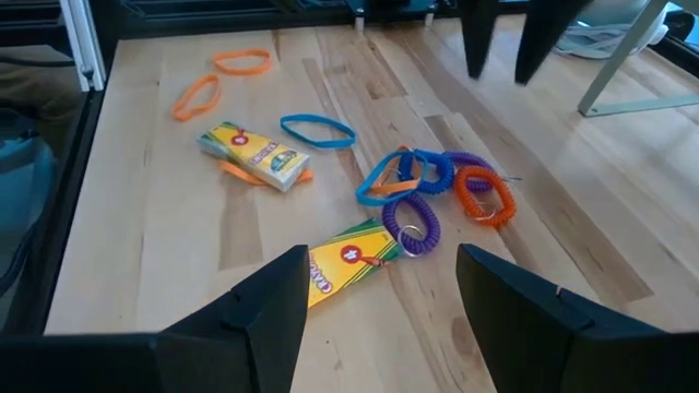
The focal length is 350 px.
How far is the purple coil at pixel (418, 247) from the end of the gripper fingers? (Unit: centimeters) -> 15.9
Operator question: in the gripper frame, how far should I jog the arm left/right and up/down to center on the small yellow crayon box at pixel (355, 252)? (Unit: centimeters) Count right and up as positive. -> -1.2, -7.0
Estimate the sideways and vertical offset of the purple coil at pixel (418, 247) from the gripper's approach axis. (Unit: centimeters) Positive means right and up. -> 3.5, -7.3
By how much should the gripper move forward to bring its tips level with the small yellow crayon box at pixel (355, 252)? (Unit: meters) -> 0.123
